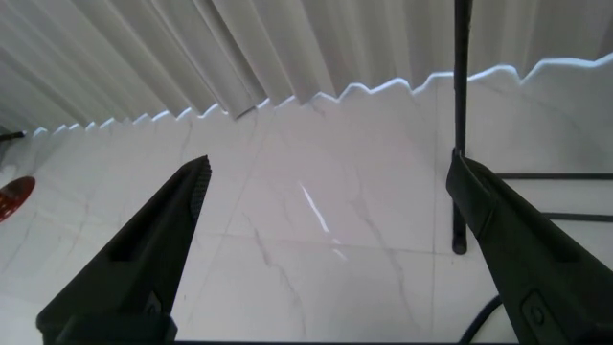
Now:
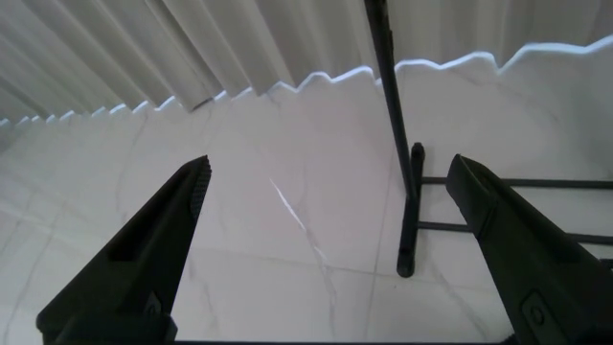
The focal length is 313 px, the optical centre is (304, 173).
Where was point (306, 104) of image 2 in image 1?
[349, 111]
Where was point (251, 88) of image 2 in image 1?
[294, 97]
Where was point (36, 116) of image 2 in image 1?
[76, 124]
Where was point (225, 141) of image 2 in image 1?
[275, 145]
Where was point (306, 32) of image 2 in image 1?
[351, 48]
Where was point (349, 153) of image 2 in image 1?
[395, 154]
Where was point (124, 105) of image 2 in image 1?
[167, 113]
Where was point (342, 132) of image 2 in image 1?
[386, 136]
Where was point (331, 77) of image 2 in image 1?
[369, 88]
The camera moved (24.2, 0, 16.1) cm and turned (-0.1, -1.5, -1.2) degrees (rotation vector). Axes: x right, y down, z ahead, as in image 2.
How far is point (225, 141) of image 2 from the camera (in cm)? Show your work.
Same point in image 1: (275, 145)
Lens distortion: small
Corrected for the turn = (275, 145) rotated by (0.1, 1.5, 1.2) degrees = (284, 144)
Shift in x = 284 - 225 = 59 px
Pixels from centre = 284 - 304 = -20 px
Depth = (focal length × move right - pixels from centre × move ahead) / shift = (313 × 24.2 - (-20) × 16.1) / 59 = (7574.6 - (-322)) / 59 = 7896.6 / 59 = 133.8 cm
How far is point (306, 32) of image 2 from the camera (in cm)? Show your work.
Same point in image 1: (351, 48)
Lens distortion: small
Corrected for the turn = (351, 48) rotated by (0.1, 1.5, 1.2) degrees = (362, 48)
Shift in x = 362 - 306 = 56 px
Pixels from centre = 362 - 304 = 58 px
Depth = (focal length × move right - pixels from centre × move ahead) / shift = (313 × 24.2 - 58 × 16.1) / 56 = (7574.6 - 933.8) / 56 = 6640.8 / 56 = 118.6 cm
